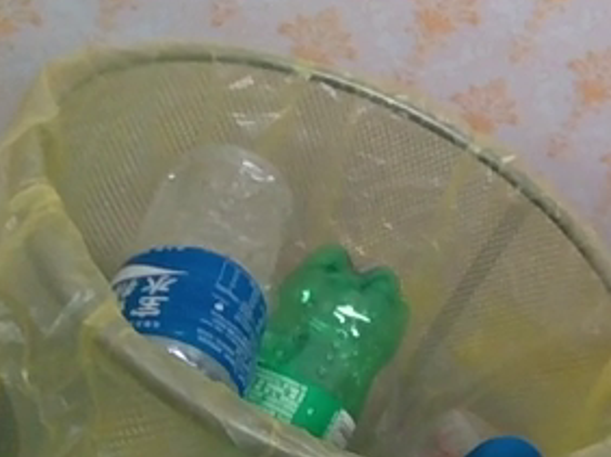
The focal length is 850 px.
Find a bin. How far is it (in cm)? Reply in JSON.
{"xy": [469, 276], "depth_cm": 46.1}
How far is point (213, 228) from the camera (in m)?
0.349
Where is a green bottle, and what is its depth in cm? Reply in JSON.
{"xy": [321, 341], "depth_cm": 36.8}
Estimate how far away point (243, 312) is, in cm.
33.1
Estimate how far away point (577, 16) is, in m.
0.644
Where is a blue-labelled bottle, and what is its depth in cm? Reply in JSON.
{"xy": [198, 265], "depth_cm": 32.8}
